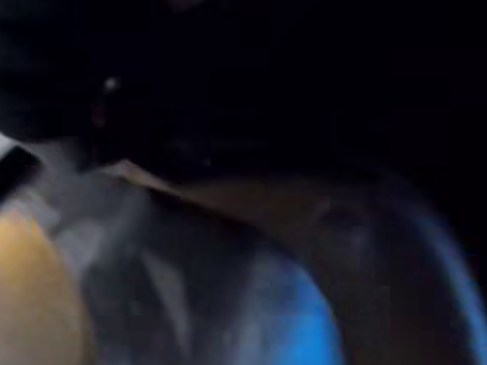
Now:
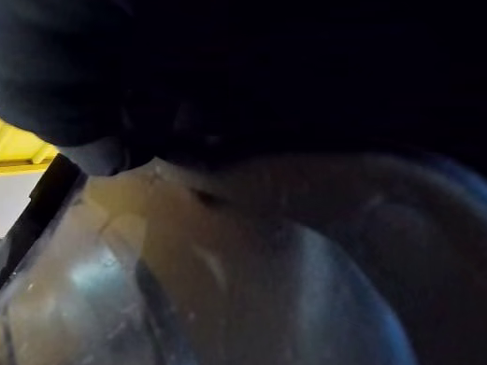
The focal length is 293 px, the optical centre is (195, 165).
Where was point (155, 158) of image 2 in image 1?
on the gripper
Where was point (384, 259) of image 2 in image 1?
on the gripper
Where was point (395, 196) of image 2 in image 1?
on the gripper
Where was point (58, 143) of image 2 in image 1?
on the gripper
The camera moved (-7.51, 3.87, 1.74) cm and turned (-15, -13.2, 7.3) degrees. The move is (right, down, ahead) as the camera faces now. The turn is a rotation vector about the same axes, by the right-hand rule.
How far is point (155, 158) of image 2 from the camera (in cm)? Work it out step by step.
Match in image 1: it moves with the camera, so can't triangulate
Estimated depth ≈ 10.4 cm
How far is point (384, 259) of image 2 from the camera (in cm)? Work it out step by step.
Match in image 1: it moves with the camera, so can't triangulate
Estimated depth ≈ 6.6 cm
